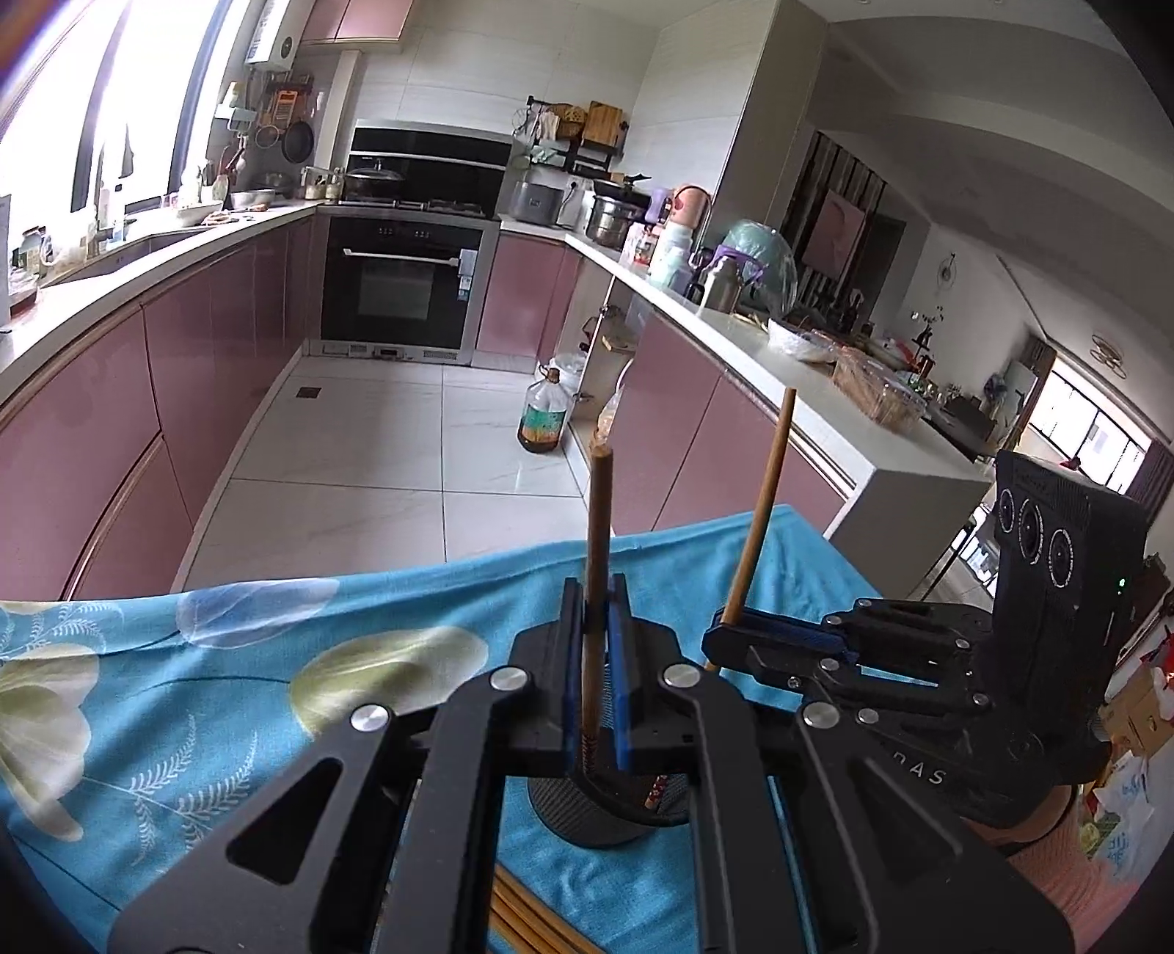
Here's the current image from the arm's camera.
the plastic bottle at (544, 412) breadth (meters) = 0.173
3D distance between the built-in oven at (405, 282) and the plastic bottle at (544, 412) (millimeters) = 1007
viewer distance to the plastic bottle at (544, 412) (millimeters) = 1737
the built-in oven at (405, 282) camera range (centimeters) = 191.8
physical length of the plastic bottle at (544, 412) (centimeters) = 34.9
